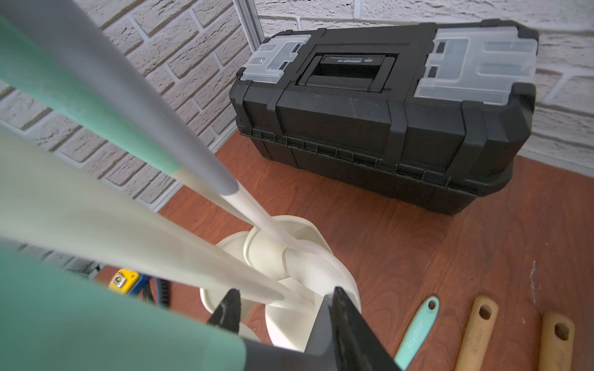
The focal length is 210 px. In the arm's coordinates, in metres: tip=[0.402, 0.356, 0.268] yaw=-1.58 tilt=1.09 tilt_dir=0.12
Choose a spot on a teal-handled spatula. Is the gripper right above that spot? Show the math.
Teal-handled spatula: pixel (423, 320)
Where the gripper would land: (332, 326)
Error right in the picture ≈ 0.118 m
Error up in the picture ≈ 0.005 m
Picture right, in the arm's axes = (cos(yaw), sin(yaw)) = (cos(-1.58), sin(-1.58)) = (-0.009, -1.000)
Picture up, in the arm's axes = (-sin(yaw), cos(yaw)) = (1.000, -0.009)
Move = error right × picture right + error up × picture up = 0.118 × (-0.009, -1.000) + 0.005 × (1.000, -0.009) = (0.004, -0.118) m
Target = tip + move = (0.402, 0.356) + (0.004, -0.118) = (0.406, 0.238) m
Length of the move = √(0.004² + (-0.118)²) = 0.118 m
Lined up (within 0.02 m)? 0.118 ≥ 0.02, so no
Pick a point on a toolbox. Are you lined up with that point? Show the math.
Toolbox: pixel (397, 110)
Where the gripper would land: (332, 326)
Error right in the picture ≈ 0.108 m
Error up in the picture ≈ 0.185 m
Picture right, in the arm's axes = (cos(yaw), sin(yaw)) = (cos(-1.58), sin(-1.58)) = (-0.009, -1.000)
Picture up, in the arm's axes = (-sin(yaw), cos(yaw)) = (1.000, -0.009)
Move = error right × picture right + error up × picture up = 0.108 × (-0.009, -1.000) + 0.185 × (1.000, -0.009) = (0.184, -0.110) m
Target = tip + move = (0.402, 0.356) + (0.184, -0.110) = (0.586, 0.246) m
Length of the move = √(0.184² + (-0.110)²) = 0.214 m
Lined up (within 0.02 m)? 0.214 ≥ 0.02, so no
